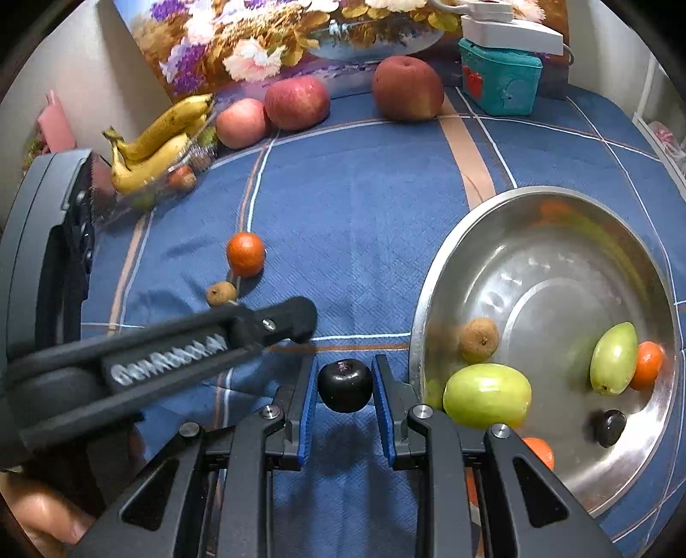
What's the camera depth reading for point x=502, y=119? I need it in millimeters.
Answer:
Approx. 200 mm
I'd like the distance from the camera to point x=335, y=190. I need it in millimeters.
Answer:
Approx. 215 mm
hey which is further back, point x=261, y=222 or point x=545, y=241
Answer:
Point x=261, y=222
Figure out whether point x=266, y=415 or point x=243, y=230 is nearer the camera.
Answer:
Point x=266, y=415
